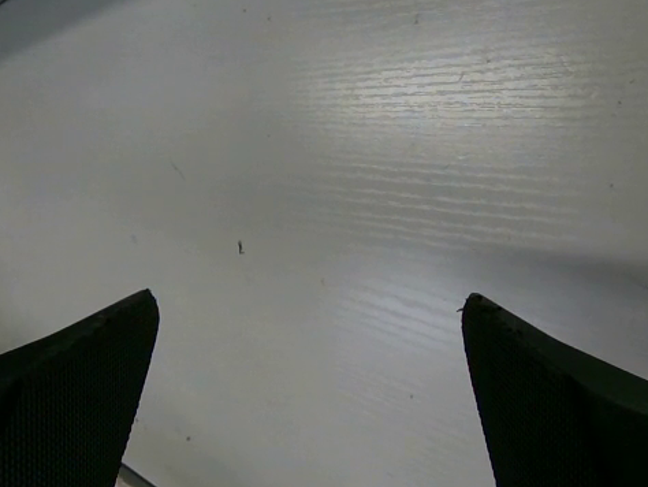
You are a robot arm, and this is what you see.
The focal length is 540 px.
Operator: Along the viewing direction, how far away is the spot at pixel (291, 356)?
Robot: 28.2 centimeters from the camera.
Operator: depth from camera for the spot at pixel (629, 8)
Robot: About 15.6 centimeters from the camera.
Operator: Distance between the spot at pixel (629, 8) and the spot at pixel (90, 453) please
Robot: Roughly 18.4 centimeters in a straight line.
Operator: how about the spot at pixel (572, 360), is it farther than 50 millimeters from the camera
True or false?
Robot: True
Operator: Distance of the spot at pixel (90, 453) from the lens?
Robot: Approximately 10.9 centimeters.
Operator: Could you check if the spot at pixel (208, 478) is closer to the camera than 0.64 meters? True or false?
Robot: True
